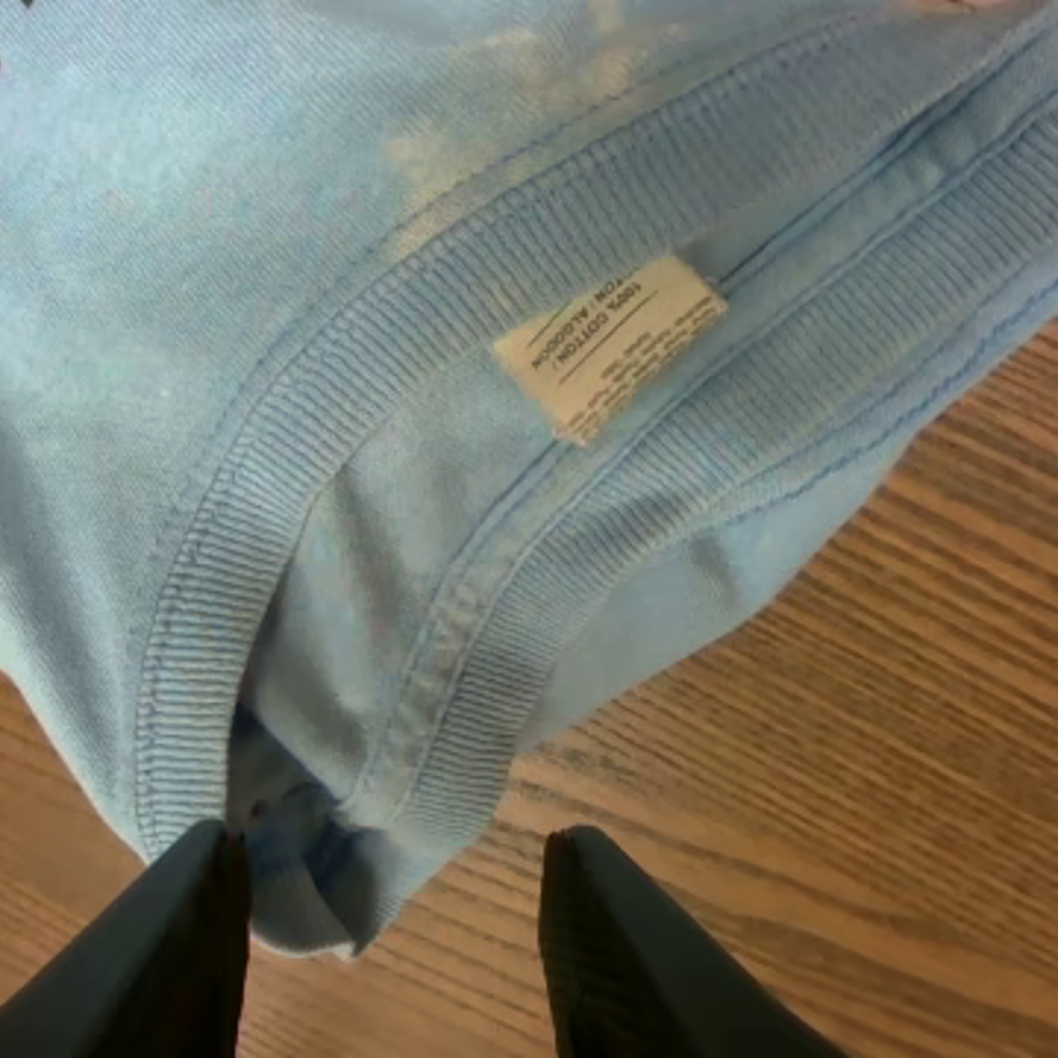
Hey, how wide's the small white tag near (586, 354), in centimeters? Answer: 1.5 cm
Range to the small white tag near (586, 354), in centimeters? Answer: 13.2 cm
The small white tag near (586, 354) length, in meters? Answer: 0.027 m
